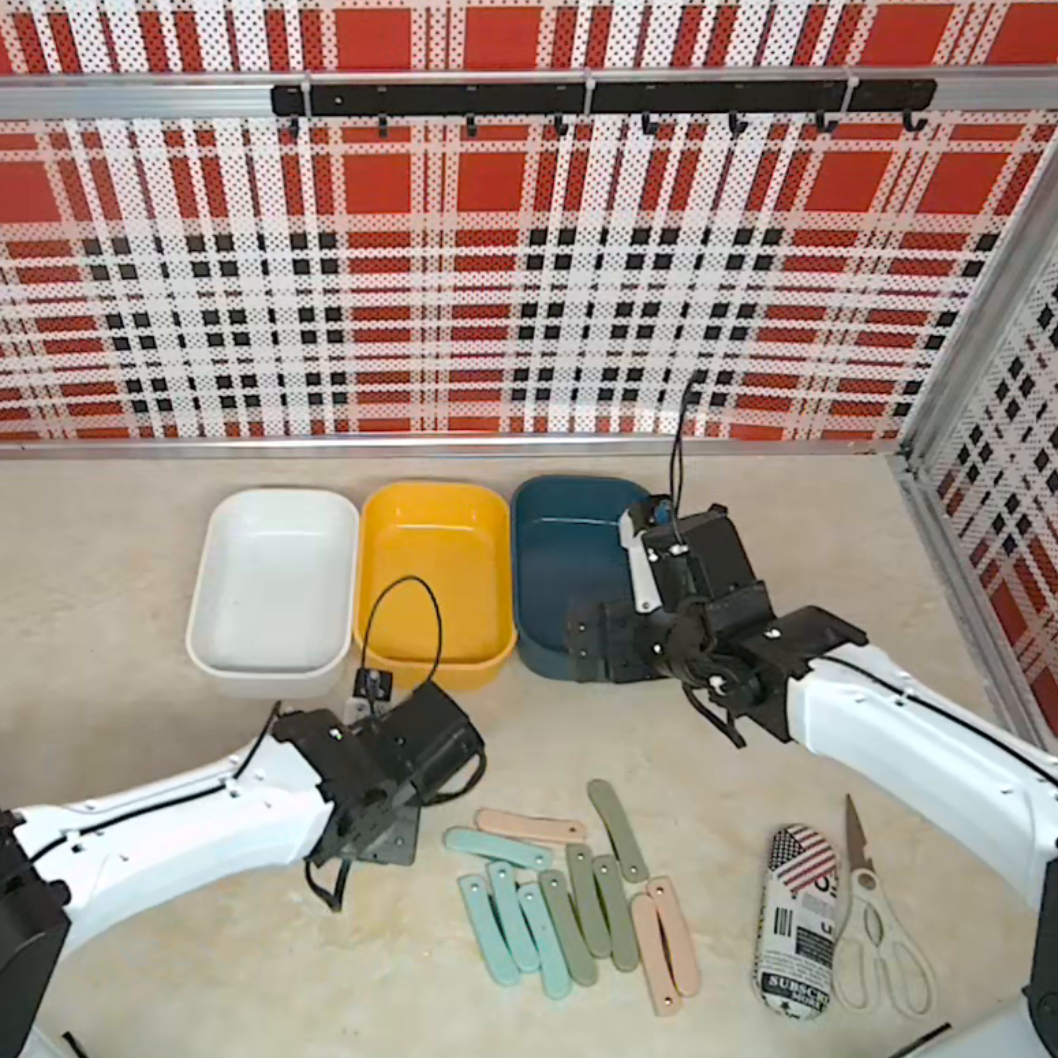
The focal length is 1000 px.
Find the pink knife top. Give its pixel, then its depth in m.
(515, 823), 0.926 m
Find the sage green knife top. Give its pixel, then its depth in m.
(599, 792), 0.953 m
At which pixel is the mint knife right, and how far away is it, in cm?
(557, 982), 83.5 cm
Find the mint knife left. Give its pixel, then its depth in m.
(494, 944), 0.853 m
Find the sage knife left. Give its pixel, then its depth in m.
(574, 953), 0.843 m
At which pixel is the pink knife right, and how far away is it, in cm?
(670, 961), 84.0 cm
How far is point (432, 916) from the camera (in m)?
0.88
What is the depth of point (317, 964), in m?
0.85
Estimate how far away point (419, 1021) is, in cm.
82.0
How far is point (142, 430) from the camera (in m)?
1.28
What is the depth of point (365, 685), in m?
0.79
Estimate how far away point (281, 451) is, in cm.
132.1
